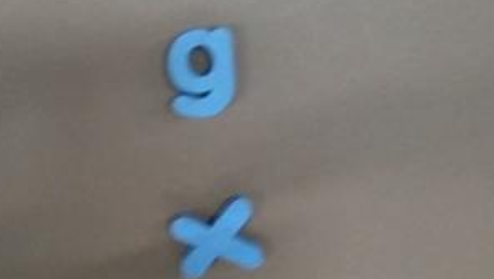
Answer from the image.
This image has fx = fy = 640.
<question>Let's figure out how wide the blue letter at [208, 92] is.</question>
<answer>24mm</answer>
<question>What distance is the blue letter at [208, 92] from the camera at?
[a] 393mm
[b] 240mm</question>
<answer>b</answer>
